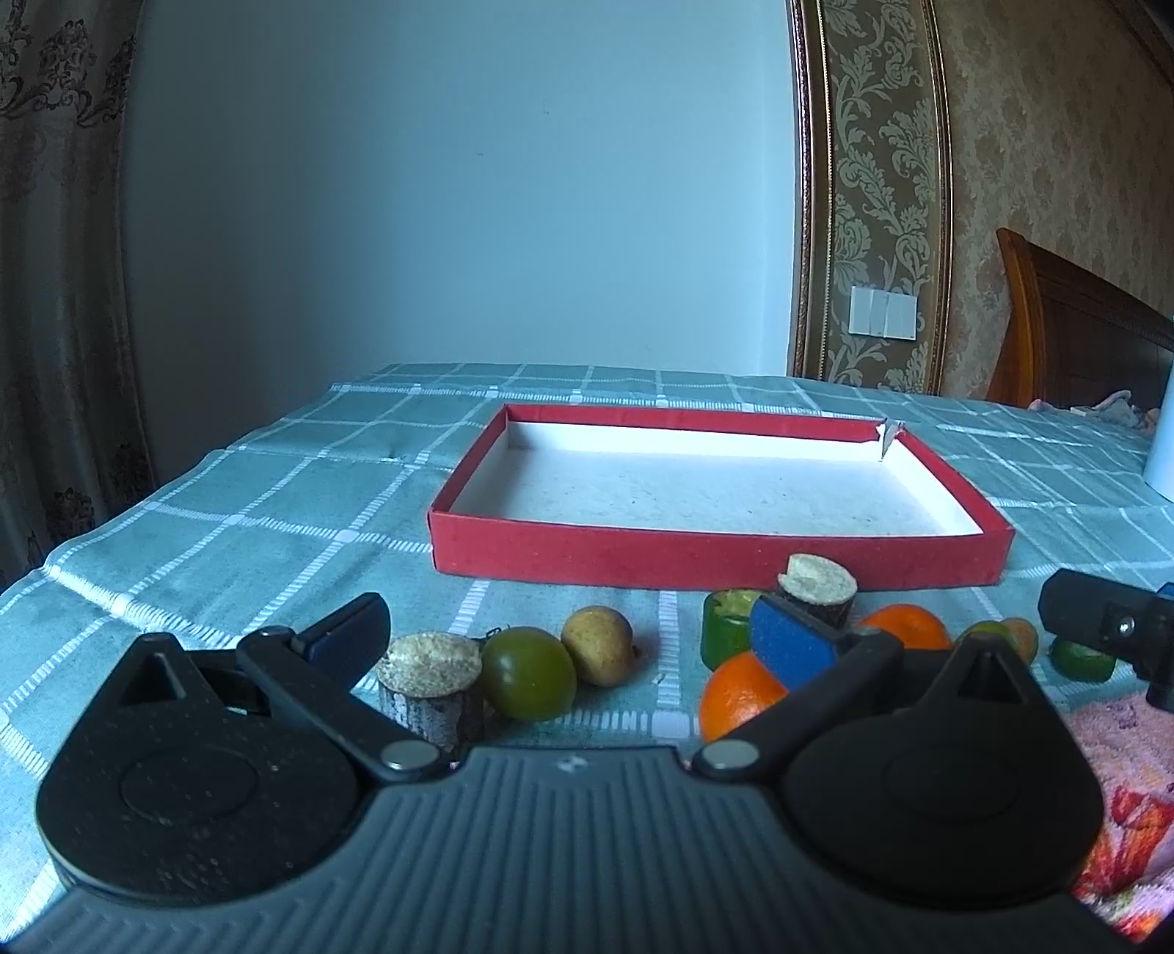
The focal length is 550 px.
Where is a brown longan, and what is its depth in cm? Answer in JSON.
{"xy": [598, 643], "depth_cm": 18.8}
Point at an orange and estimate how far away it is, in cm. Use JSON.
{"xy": [738, 698], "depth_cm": 15.0}
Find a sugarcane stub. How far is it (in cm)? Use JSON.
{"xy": [429, 683], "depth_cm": 15.2}
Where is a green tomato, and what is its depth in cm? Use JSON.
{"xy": [529, 671], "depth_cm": 16.8}
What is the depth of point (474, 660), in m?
0.164
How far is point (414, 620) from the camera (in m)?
0.229
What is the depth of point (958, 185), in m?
0.874
